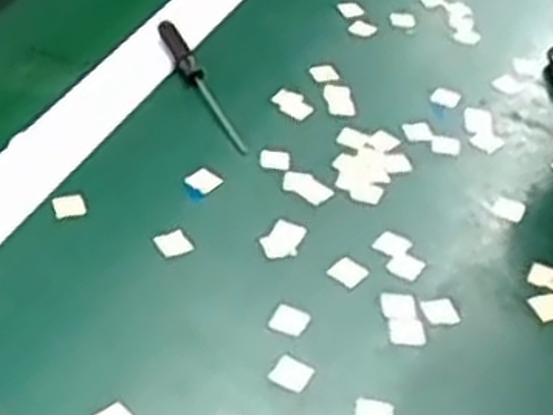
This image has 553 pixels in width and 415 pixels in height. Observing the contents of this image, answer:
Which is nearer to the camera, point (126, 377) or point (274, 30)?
point (126, 377)

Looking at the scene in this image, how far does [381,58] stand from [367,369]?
0.277 metres

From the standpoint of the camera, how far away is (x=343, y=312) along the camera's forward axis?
54.3cm

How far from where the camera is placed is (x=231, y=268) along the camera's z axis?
56.1 cm

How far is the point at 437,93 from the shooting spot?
27.91 inches

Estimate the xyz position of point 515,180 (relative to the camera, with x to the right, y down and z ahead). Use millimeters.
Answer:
(138, -16, 646)

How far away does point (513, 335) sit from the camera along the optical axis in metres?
0.552

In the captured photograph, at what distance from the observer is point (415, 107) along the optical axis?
68.9cm

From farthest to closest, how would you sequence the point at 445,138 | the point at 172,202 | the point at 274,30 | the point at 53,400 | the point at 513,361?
the point at 274,30 → the point at 445,138 → the point at 172,202 → the point at 513,361 → the point at 53,400

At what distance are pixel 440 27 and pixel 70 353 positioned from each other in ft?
1.298

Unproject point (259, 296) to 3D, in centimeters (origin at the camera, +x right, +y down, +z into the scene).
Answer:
(-0.9, 4.4, 54.7)

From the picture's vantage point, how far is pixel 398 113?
68.1 centimetres

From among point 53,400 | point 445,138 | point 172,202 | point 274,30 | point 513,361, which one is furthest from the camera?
point 274,30

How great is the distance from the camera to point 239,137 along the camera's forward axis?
646mm

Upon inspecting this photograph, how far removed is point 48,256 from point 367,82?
254 mm

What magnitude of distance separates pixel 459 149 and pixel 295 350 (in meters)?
0.199

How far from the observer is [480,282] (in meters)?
0.576

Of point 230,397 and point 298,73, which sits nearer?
point 230,397

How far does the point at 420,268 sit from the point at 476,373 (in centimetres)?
6.8

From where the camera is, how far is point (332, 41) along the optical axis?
740mm

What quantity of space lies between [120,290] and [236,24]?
25.7 cm

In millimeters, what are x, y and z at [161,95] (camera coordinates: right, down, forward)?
(-70, -69, 664)

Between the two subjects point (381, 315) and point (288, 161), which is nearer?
point (381, 315)
